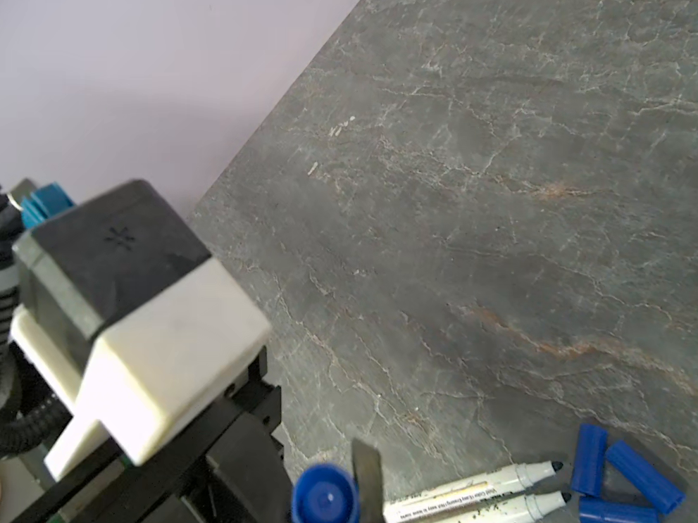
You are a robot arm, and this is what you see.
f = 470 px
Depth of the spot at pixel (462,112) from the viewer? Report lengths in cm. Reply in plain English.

Somewhere near 44.2 cm.

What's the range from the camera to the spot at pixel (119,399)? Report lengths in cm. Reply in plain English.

Roughly 8.8 cm.

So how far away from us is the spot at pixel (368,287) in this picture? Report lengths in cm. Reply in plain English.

Depth: 42.1 cm.

